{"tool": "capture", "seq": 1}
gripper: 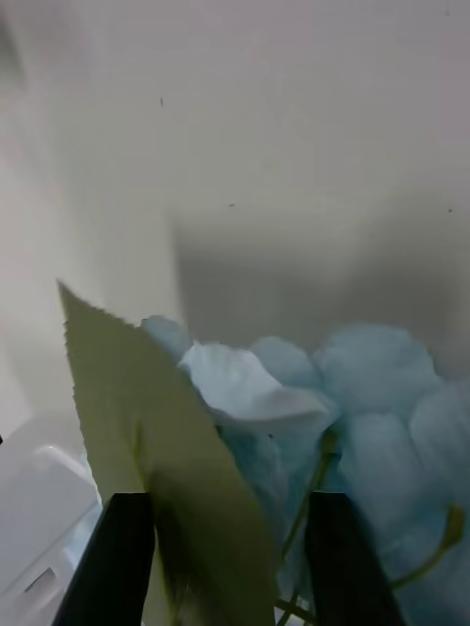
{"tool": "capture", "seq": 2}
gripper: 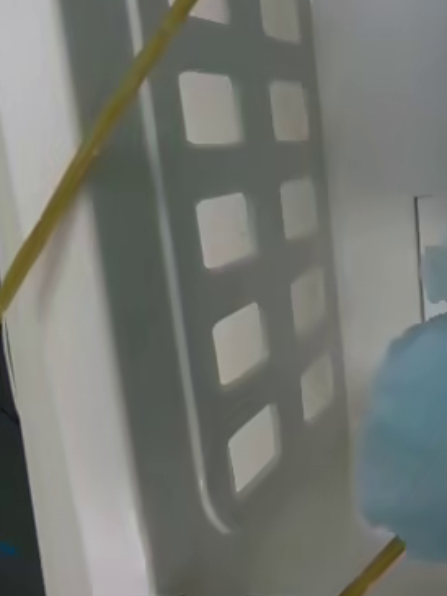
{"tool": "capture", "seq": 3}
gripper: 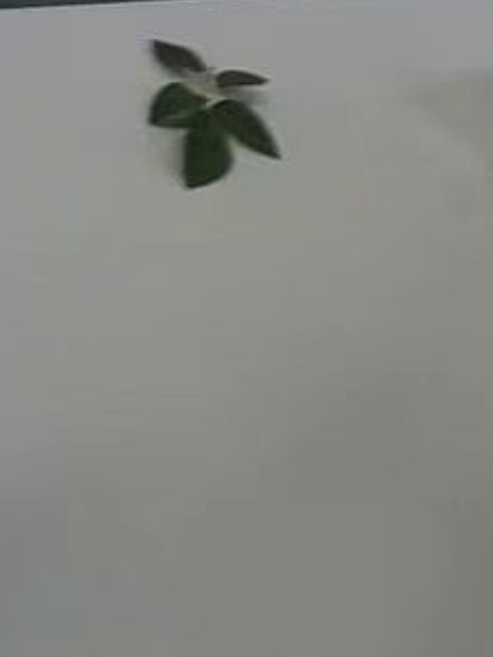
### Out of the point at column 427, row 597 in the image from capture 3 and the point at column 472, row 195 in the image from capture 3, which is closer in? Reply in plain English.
The point at column 427, row 597 in the image from capture 3, by the look of it.

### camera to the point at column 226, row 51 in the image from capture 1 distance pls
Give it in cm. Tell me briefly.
About 9.0cm from the camera.

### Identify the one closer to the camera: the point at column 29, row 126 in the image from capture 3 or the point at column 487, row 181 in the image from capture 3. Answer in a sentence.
Pretty sure it's the point at column 29, row 126 in the image from capture 3.

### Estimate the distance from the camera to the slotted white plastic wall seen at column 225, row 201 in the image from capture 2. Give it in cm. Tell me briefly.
I'd say 13.3cm.

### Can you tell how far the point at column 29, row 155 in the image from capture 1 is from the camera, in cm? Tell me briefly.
Roughly 14.8cm.

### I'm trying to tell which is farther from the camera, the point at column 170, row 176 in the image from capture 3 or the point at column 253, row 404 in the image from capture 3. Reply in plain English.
Looks like the point at column 170, row 176 in the image from capture 3.

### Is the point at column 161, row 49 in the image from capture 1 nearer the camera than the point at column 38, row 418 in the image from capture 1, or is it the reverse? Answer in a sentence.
The point at column 161, row 49 in the image from capture 1 is nearer the lens.

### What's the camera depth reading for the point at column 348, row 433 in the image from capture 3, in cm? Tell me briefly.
45.1cm from the camera.

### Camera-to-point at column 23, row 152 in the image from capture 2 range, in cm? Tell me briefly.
Roughly 10.3cm from the viewpoint.

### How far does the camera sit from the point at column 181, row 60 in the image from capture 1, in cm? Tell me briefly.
It's roughly 9.6cm from the lens.

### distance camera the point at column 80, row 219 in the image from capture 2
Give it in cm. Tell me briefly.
Depth: 10.1cm.

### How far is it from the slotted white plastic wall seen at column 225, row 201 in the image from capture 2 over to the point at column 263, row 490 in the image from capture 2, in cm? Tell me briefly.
Roughly 6.6cm.

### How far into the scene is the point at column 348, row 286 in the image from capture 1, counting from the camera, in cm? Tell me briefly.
About 10.2cm.

